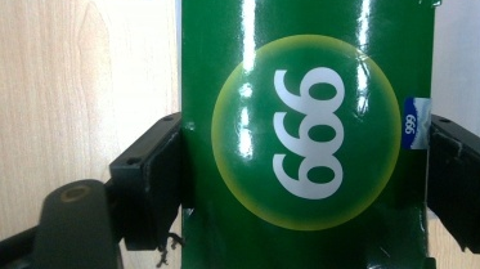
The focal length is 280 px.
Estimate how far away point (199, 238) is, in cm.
8.4
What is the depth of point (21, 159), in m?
0.212
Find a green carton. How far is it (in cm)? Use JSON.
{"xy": [303, 134], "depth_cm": 7.2}
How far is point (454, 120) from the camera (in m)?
0.259
